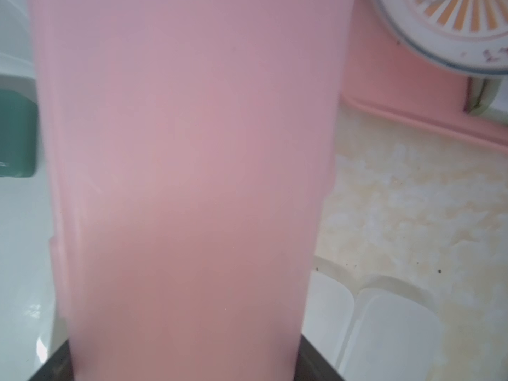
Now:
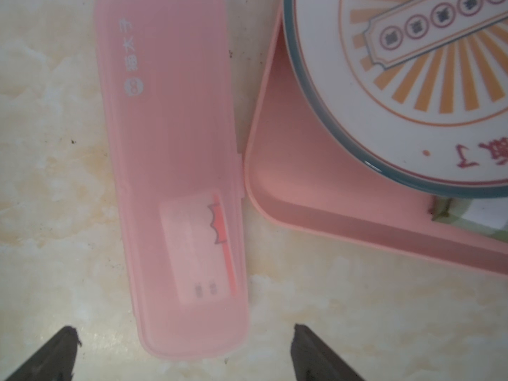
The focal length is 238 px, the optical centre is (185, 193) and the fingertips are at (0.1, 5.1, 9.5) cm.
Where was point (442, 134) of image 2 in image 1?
[475, 42]
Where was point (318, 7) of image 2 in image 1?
out of view
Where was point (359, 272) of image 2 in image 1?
[413, 156]
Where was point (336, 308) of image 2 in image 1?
[396, 184]
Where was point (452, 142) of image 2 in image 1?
[482, 48]
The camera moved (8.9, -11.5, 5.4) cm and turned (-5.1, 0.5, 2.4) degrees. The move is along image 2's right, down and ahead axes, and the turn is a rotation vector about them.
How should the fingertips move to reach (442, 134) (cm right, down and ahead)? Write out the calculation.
In image 1: (475, 42)
Lens distortion: small, but non-square pixels can throw off triangulation
Estimated depth ≈ 13.9 cm
Right of the camera ≈ 15.0 cm
Down from the camera ≈ -3.2 cm
Offset = (right, down, depth) − fingertips = (15.0, -3.2, 13.9) − (0.1, 5.1, 9.5) = (14.9, -8.3, 4.4) cm
Would closing now pinch that exact spot? no
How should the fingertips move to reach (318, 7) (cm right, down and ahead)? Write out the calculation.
In image 1: out of view, so can't triangulate
Estimated depth ≈ 13.1 cm
Right of the camera ≈ 7.3 cm
Down from the camera ≈ -9.5 cm
Offset = (right, down, depth) − fingertips = (7.3, -9.5, 13.1) − (0.1, 5.1, 9.5) = (7.2, -14.6, 3.6) cm
Would closing now pinch that exact spot? no
